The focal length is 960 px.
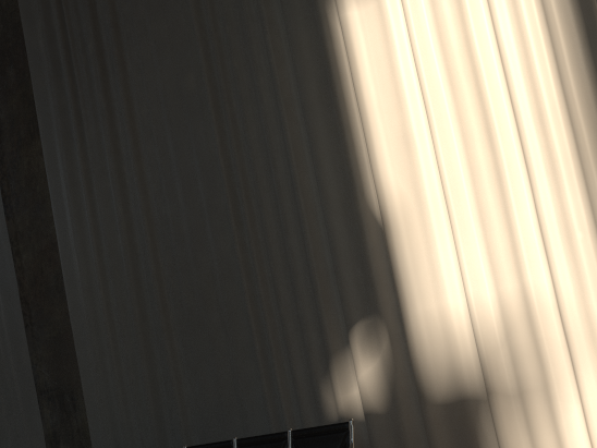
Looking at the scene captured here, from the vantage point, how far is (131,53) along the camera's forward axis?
9602 millimetres

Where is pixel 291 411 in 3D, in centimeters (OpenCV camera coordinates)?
(-6, 163, 828)

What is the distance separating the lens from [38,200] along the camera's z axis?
35.6ft

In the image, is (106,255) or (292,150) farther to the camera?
(106,255)

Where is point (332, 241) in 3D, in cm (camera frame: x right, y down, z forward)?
(28, 15, 796)

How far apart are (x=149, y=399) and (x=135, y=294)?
106 cm

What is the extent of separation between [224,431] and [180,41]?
3.68 meters

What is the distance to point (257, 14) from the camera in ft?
28.2

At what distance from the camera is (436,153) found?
24.1 feet

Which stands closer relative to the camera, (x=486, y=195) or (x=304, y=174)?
(x=486, y=195)

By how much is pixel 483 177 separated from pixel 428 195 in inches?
18.1

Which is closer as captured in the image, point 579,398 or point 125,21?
point 579,398

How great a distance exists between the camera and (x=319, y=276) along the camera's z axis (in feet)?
26.5

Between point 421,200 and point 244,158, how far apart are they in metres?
1.88

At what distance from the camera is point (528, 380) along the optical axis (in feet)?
22.7

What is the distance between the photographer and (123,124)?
383 inches

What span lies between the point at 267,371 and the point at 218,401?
2.28 ft

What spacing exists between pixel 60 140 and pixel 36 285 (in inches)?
69.9

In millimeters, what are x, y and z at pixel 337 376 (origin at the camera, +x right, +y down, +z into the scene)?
(321, 1265, 7924)

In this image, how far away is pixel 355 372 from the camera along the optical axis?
25.6 feet

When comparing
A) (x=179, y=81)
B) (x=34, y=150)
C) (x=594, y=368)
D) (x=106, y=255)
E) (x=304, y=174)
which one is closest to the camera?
(x=594, y=368)

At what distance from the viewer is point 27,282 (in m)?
11.0

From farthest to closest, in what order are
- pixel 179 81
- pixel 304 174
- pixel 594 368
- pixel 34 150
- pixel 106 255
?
1. pixel 34 150
2. pixel 106 255
3. pixel 179 81
4. pixel 304 174
5. pixel 594 368
